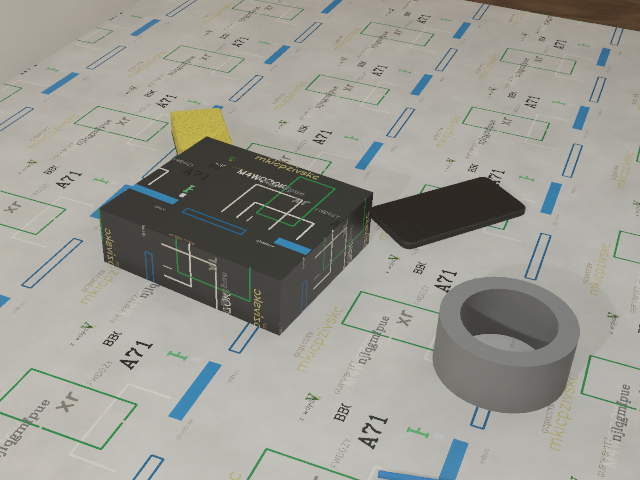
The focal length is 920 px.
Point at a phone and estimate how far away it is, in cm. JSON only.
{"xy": [446, 212], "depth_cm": 91.0}
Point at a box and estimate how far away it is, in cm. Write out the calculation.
Pixel: (237, 231)
Edges: (136, 183), (341, 270)
Size in the image = sqrt((341 - 136)^2 + (270 - 183)^2) = 223 px
Real size ≈ 20.1 cm
Depth = focal length * real size / size in the image = 920 * 20.1 / 223 = 82.9 cm
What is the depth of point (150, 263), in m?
0.799
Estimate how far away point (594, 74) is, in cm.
121.6
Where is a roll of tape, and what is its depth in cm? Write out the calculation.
Pixel: (496, 368)
Edges: (437, 328), (572, 362)
Size in the image = sqrt((572 - 437)^2 + (362 - 328)^2) = 139 px
Real size ≈ 10.3 cm
Depth = focal length * real size / size in the image = 920 * 10.3 / 139 = 68.2 cm
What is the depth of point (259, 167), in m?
0.867
